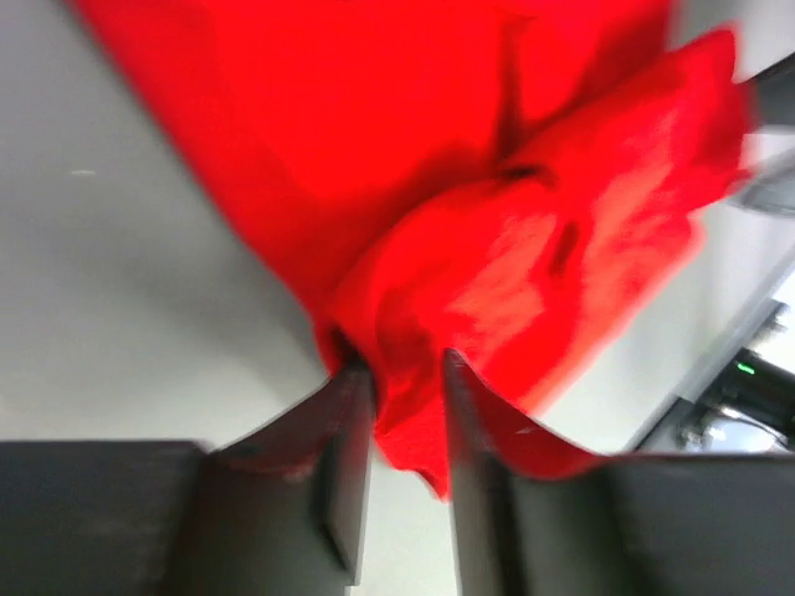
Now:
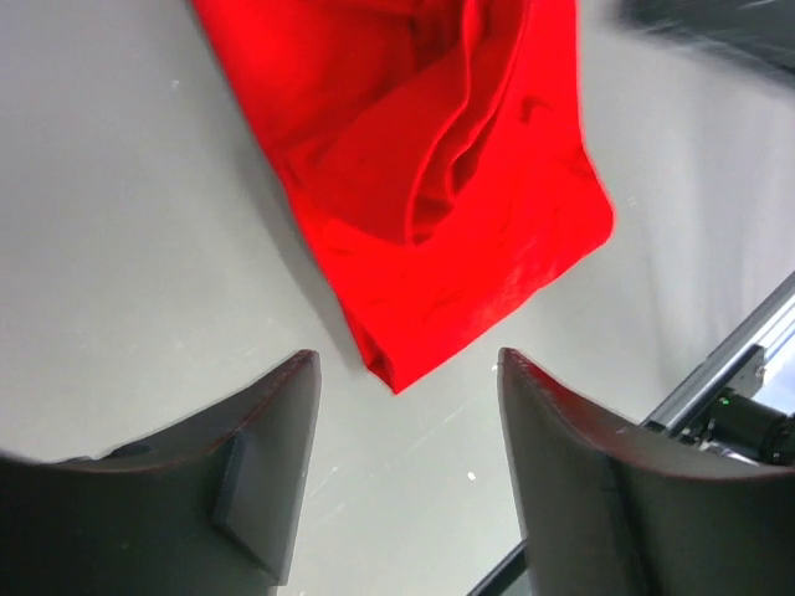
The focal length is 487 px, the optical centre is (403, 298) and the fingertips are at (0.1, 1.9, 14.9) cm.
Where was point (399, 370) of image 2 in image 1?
[438, 475]
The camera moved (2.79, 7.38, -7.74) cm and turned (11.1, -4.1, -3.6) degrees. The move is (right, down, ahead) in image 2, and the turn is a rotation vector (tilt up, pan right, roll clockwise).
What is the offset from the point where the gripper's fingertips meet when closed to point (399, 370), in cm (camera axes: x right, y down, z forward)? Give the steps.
Same point in image 1: (438, 475)
Lens distortion: small
Corrected for the turn = (438, 475) rotated by (-11.1, 4.1, 3.6) degrees = (463, 597)
Parallax in y = 597 - 370 = 227 px
Pixels from centre = 597 - 298 = 299 px
Depth = (focal length × move down - pixels from centre × move ahead) / parallax = (487 × 7.38 - 299 × (-7.74)) / 227 = (3594.06 - (-2314.26)) / 227 = 5908.32 / 227 = 26.0 cm
Right of the camera = (x - centre x) × depth / focal length = (399 - 403) × 26.0 / 487 = -0.2 cm
Down from the camera = (y - centre y) × depth / focal length = (370 - 298) × 26.0 / 487 = 3.8 cm
From the fingertips = (right, down, depth) - fingertips = (-0.2, 3.8, 26.0) - (0.1, 1.9, 14.9) = (-0.3, 1.9, 11.1) cm
Between the fingers? no
